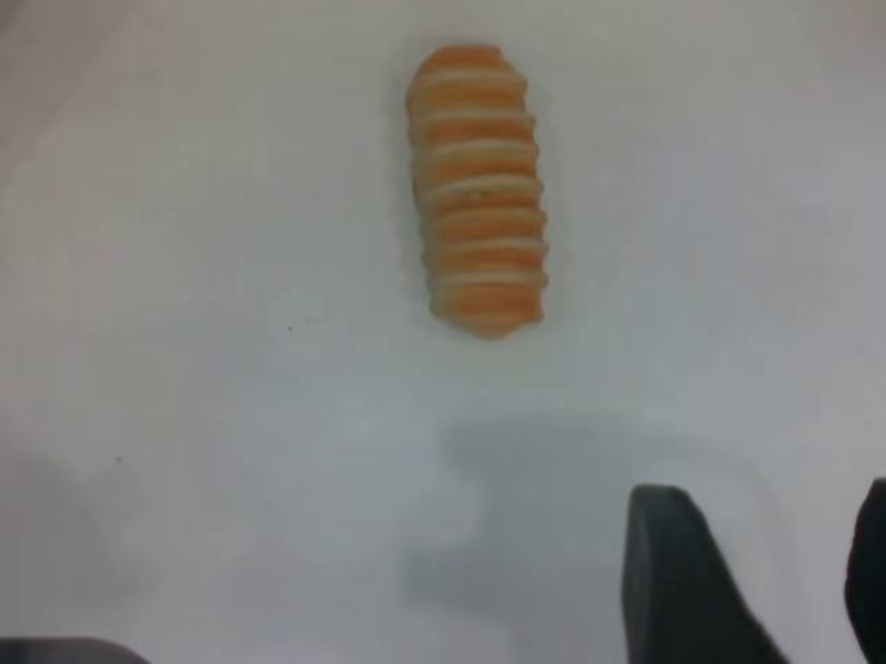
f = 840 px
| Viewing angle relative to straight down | 9 deg |
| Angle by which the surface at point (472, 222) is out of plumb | 81 deg |
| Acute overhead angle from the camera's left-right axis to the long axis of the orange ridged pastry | 84 deg |
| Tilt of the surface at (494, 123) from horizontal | 13 deg |
